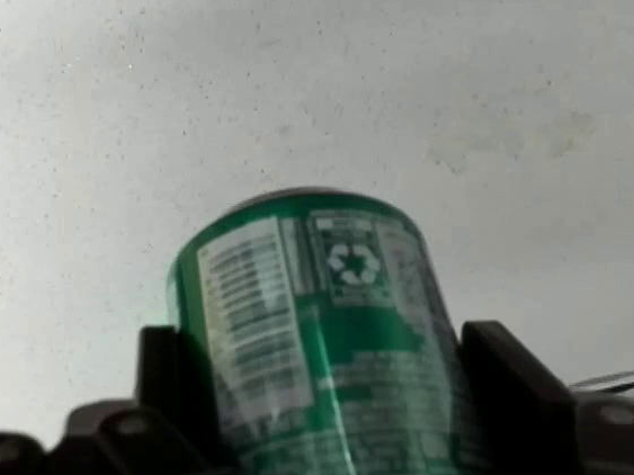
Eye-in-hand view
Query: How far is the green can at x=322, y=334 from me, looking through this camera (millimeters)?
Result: Estimated at 140 mm.
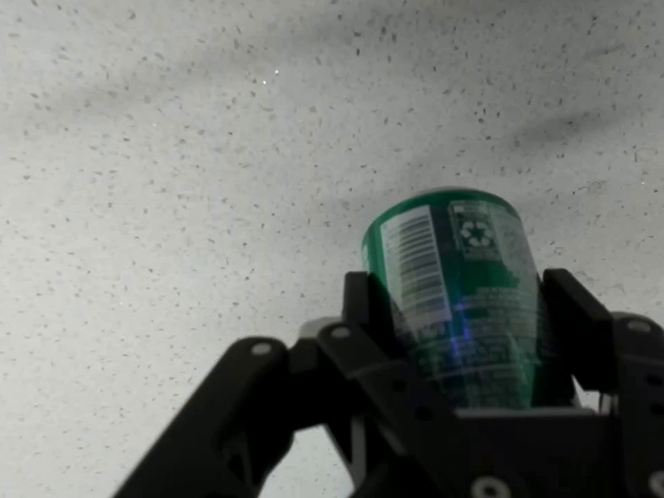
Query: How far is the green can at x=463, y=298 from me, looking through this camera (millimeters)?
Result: Estimated at 133 mm.
